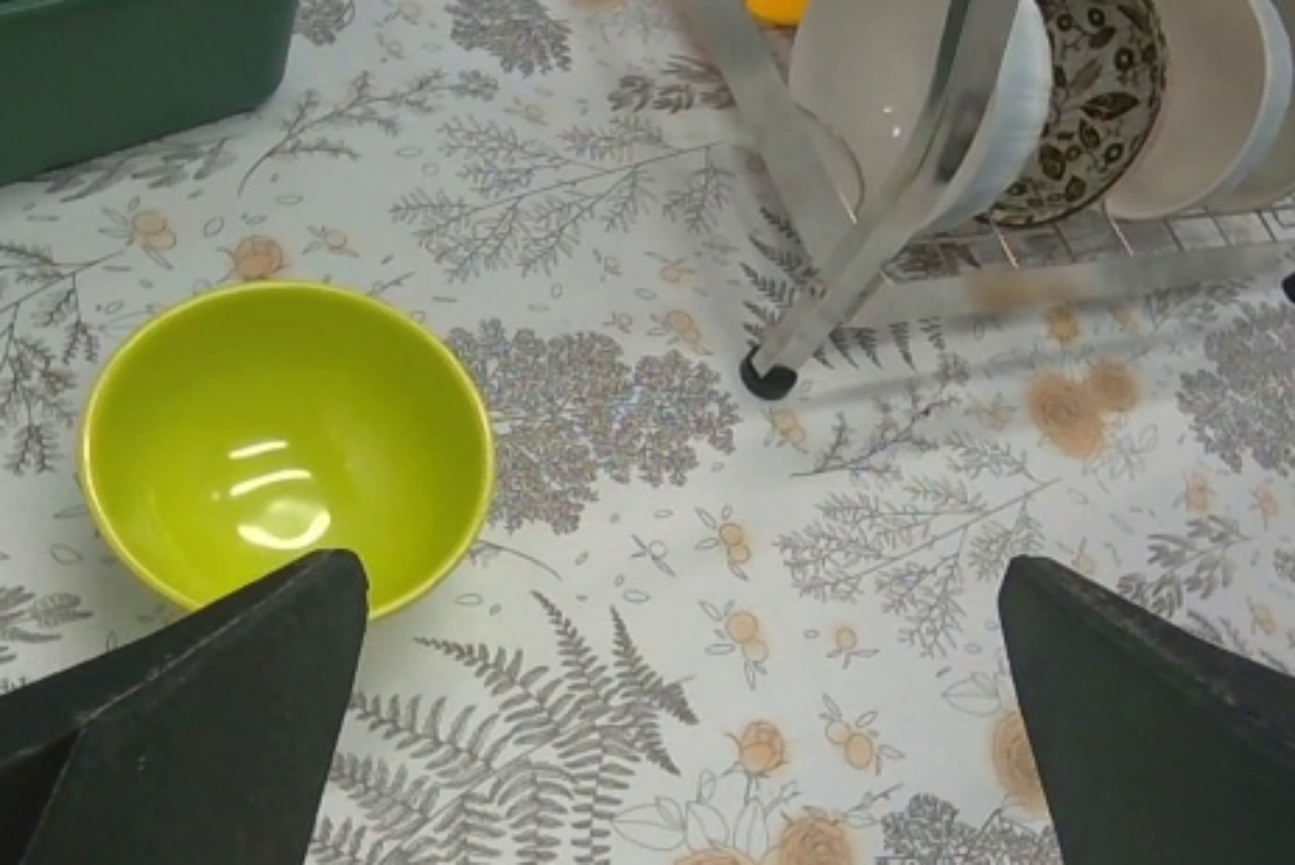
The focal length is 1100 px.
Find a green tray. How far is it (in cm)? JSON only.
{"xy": [57, 51], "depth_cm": 33.3}
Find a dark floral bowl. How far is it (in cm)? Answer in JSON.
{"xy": [1109, 46], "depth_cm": 43.2}
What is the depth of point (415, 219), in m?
0.43
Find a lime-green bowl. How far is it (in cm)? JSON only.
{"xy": [275, 421], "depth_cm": 34.8}
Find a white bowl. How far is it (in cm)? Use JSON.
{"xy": [1226, 102], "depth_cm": 46.8}
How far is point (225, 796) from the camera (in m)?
0.11
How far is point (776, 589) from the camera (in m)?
0.41
